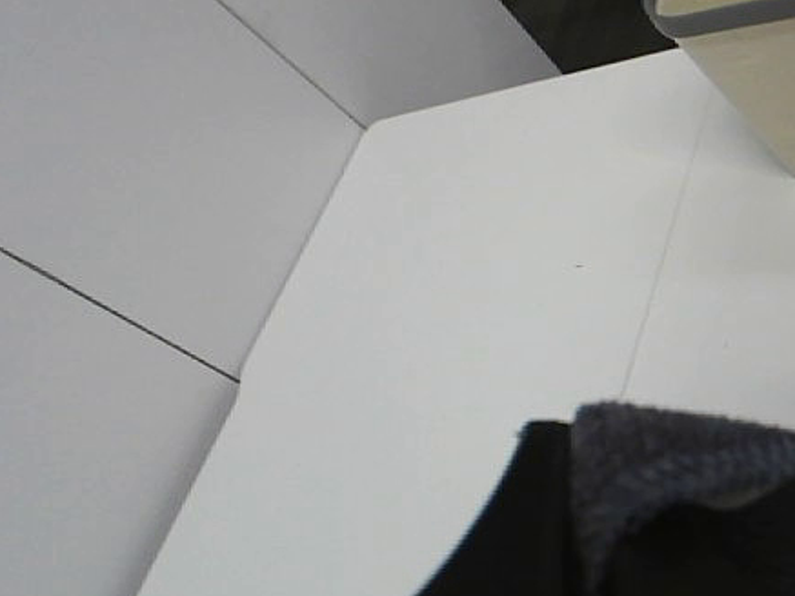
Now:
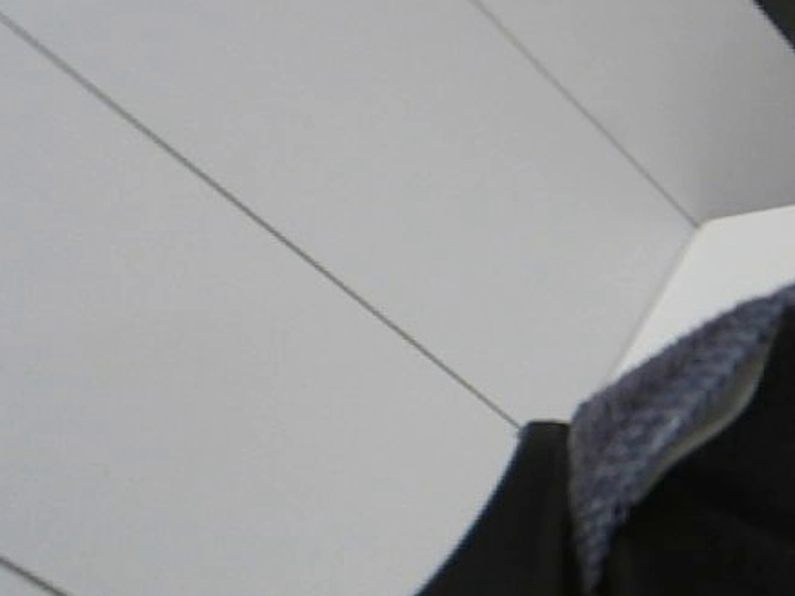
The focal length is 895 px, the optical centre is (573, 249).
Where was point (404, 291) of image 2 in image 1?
[30, 216]
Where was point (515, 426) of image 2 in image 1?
[184, 347]
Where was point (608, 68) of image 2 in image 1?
out of view
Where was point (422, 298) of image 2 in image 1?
[54, 223]
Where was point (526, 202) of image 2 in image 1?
[171, 110]
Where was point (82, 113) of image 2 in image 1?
out of view
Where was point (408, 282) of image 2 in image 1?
[33, 206]
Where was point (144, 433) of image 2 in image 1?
out of view
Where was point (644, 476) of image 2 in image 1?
on the gripper
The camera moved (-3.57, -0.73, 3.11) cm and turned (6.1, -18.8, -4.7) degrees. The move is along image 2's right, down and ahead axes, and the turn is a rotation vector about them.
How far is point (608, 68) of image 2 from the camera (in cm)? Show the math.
Match in image 1: out of view, so can't triangulate
Depth by eye ≈ 132.0 cm
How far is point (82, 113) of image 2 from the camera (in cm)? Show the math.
Match in image 1: out of view, so can't triangulate
Depth by eye ≈ 87.2 cm
